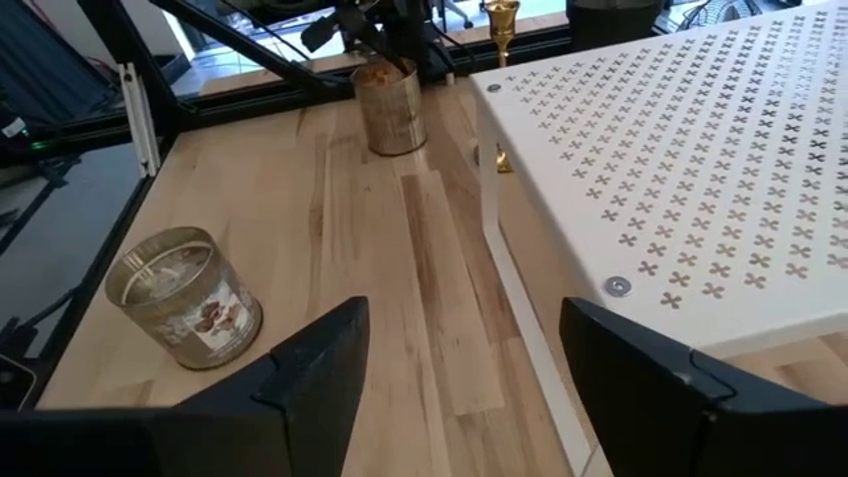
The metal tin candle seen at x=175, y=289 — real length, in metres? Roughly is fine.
about 0.11 metres
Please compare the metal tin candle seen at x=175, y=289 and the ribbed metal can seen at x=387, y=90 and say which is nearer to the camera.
the metal tin candle
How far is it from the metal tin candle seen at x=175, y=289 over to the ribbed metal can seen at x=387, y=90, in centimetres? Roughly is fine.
about 29 centimetres
